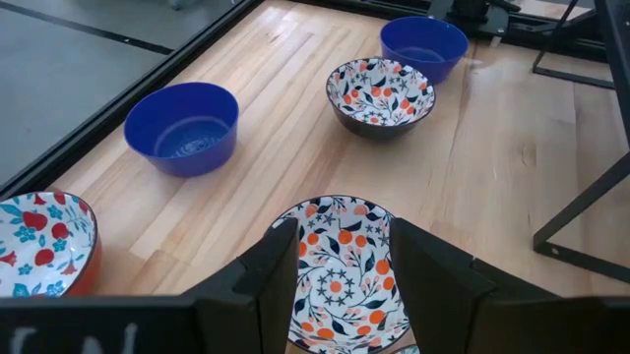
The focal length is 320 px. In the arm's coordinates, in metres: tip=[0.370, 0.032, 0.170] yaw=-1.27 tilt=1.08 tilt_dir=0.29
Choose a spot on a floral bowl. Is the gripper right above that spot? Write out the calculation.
Floral bowl: pixel (345, 265)
Spot straight below the gripper: below the image
Gap right in the image ≈ 0.017 m
Gap up in the image ≈ 0.068 m
Image right, in the arm's axes = (cos(yaw), sin(yaw)) = (cos(-1.27), sin(-1.27)) = (0.296, -0.955)
Image up, in the arm's axes = (-sin(yaw), cos(yaw)) = (0.955, 0.296)
Move = gap right × image right + gap up × image up = 0.017 × (0.296, -0.955) + 0.068 × (0.955, 0.296) = (0.070, 0.004) m
Target = tip + move = (0.370, 0.032) + (0.070, 0.004) = (0.440, 0.036) m
Distance to move = √(0.070² + 0.004²) = 0.070 m
Lined up (within 0.02 m)? 0.070 ≥ 0.02, so no
